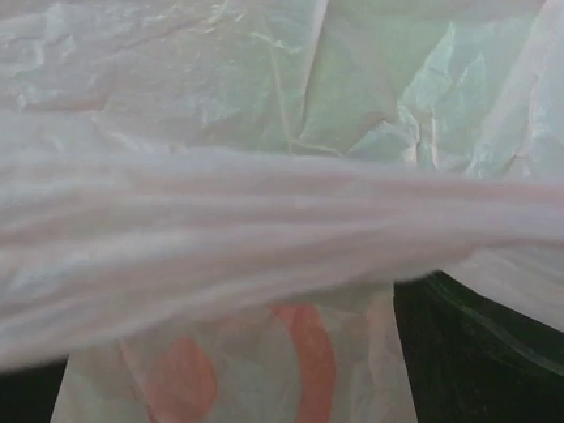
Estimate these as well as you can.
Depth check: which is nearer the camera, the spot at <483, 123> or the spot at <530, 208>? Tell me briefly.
The spot at <530, 208>, it seems.

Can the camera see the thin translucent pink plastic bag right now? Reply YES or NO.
YES.

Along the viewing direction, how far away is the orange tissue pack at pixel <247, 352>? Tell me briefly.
This image doesn't seem to have an orange tissue pack in it.

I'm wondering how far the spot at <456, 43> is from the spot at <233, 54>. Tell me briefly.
Roughly 8.1 cm.

